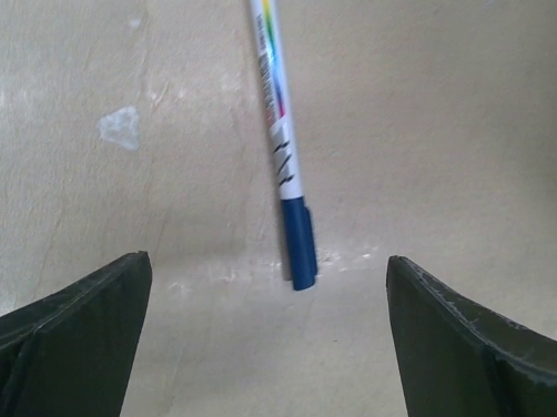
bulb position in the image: Not in this picture
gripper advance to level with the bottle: No bottle visible
capped blue-and-white marker pixel: (280, 117)
